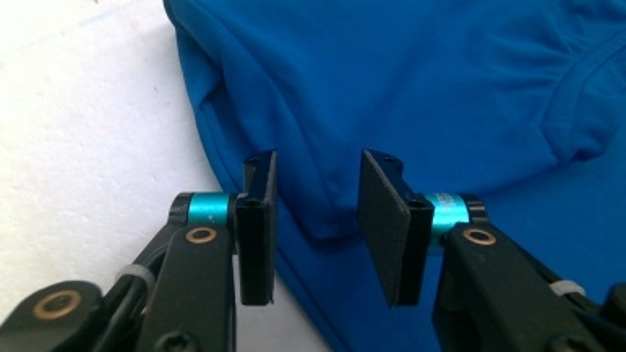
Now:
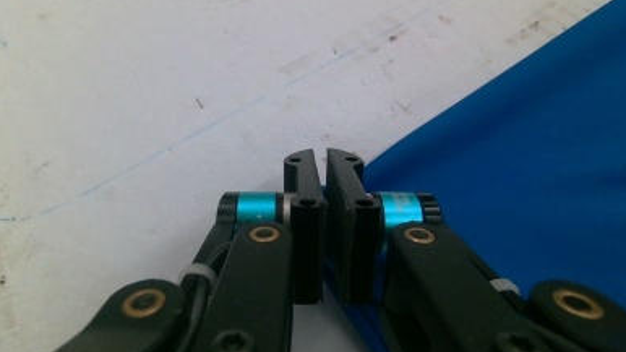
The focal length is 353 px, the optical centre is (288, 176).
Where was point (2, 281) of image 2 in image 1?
out of view
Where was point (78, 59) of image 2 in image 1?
out of view
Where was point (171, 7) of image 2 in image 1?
out of view
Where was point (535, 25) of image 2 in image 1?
out of view
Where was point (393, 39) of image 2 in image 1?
out of view
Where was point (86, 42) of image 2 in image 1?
out of view
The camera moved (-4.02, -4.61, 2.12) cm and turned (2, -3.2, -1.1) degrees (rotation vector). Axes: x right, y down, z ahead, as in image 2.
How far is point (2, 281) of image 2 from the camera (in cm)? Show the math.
Same point in image 1: out of view, so can't triangulate
Depth by eye ≈ 10.7 cm
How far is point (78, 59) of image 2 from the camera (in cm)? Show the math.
Same point in image 1: out of view, so can't triangulate
Depth by eye ≈ 15.2 cm
